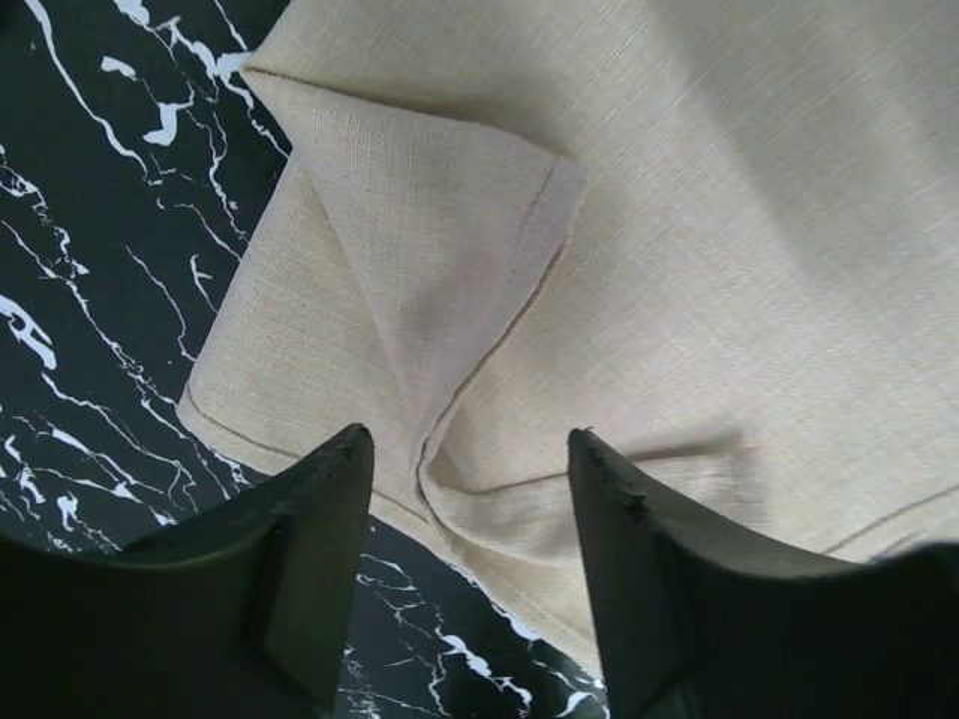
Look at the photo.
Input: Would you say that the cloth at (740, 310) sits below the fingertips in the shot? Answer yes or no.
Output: no
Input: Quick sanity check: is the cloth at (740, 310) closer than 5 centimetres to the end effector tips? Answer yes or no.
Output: no
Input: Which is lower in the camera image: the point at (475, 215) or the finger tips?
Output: the finger tips
